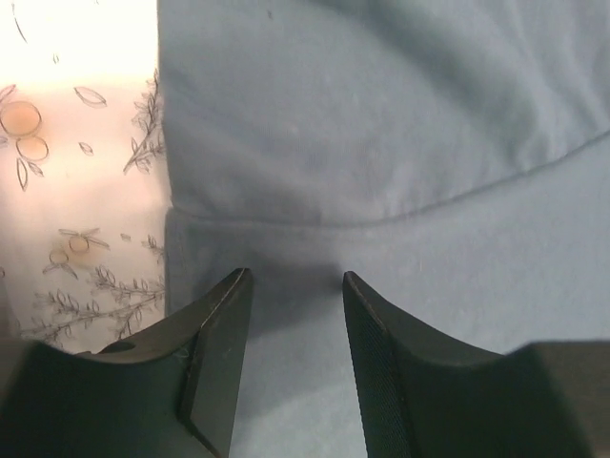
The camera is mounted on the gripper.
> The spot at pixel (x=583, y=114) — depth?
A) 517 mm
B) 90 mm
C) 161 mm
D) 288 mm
C)
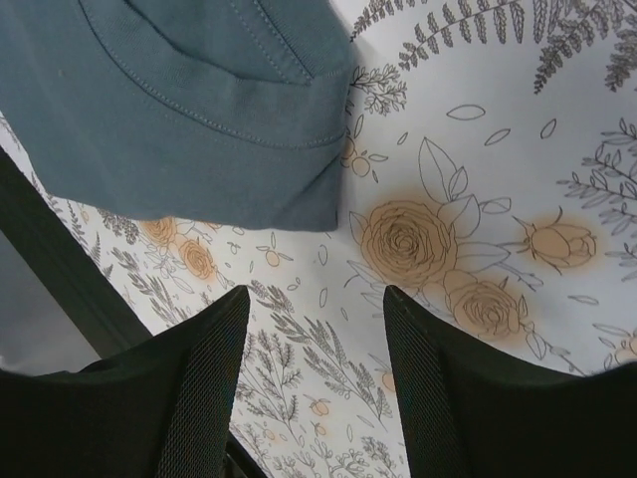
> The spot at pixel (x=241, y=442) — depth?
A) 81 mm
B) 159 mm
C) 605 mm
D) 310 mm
D)
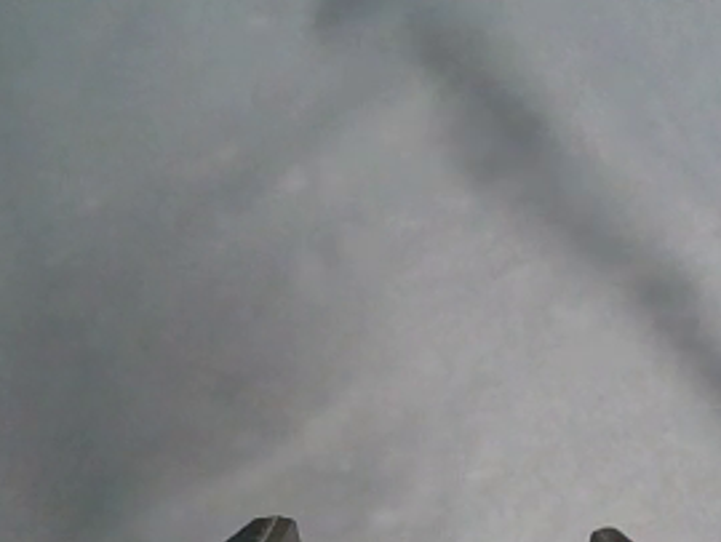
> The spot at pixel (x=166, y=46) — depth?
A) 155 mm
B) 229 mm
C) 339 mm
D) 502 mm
A)
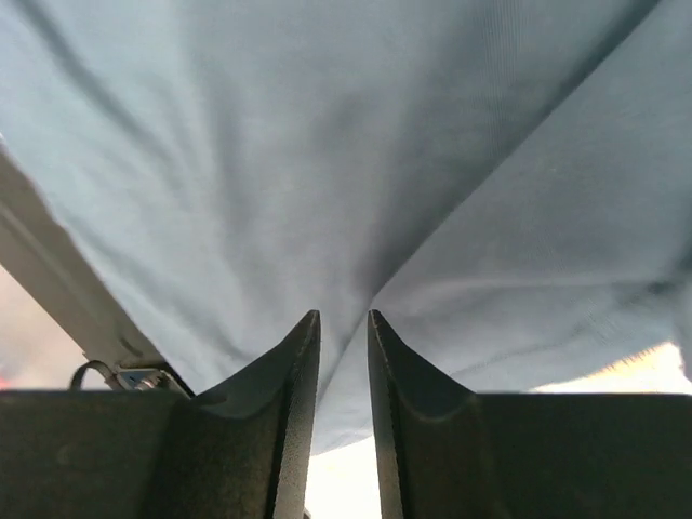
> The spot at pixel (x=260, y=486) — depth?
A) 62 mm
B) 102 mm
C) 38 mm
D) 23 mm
A)
